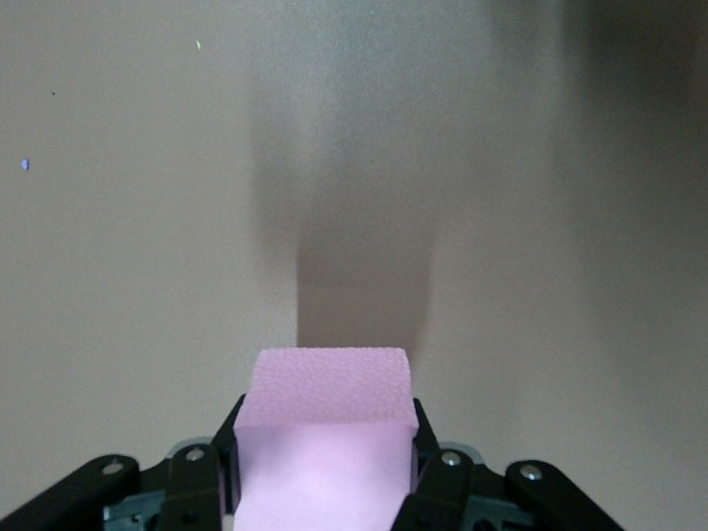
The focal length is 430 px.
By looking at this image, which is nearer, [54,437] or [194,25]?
[194,25]

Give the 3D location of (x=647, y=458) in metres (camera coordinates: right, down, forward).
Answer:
(0.163, 0.105, 0.238)

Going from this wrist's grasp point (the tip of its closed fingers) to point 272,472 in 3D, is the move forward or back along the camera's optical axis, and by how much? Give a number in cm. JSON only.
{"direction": "back", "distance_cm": 3.8}

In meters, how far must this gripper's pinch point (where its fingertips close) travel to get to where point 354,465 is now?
0.04

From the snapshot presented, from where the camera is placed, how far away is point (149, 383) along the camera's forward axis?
0.795 feet

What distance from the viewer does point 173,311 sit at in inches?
9.27

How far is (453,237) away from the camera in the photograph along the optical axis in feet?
0.74

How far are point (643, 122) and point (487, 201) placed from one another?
8.6 cm

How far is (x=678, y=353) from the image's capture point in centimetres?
22.9

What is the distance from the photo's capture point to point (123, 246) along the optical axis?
9.10 inches

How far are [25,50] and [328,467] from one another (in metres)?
0.25

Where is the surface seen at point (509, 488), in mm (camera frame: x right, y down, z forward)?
(38, 54, 106)

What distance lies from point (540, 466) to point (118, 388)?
0.749 ft

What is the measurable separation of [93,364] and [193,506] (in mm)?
193

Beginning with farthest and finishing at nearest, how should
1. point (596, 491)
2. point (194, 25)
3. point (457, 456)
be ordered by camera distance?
point (596, 491) → point (194, 25) → point (457, 456)

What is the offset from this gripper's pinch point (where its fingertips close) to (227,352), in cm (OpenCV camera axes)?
(-6.2, -1.7, 7.4)

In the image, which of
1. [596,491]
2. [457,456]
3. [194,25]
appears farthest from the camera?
[596,491]

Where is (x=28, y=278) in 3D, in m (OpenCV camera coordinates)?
(-0.183, 0.004, 0.235)

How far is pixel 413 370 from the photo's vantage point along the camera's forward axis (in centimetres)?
23.6

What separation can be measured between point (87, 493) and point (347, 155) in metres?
0.17

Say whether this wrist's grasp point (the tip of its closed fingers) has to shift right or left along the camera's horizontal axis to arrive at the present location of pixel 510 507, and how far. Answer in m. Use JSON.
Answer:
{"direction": "right", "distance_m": 0.047}

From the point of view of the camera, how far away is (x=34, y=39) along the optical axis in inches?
8.54

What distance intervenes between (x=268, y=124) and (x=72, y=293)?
0.14 metres

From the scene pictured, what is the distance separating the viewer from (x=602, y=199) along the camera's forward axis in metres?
0.22

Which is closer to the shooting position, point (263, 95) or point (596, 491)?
point (263, 95)

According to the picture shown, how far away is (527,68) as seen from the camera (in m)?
0.21

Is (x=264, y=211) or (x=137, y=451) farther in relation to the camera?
(x=137, y=451)
